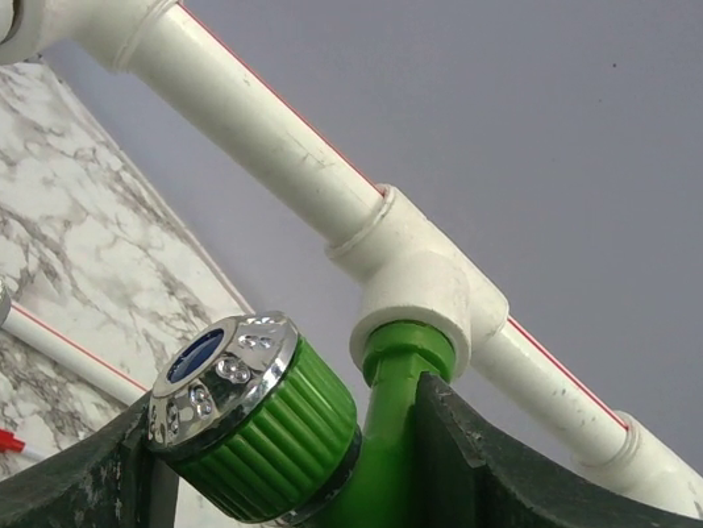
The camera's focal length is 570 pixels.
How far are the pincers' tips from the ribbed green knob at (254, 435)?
About 4.6cm.
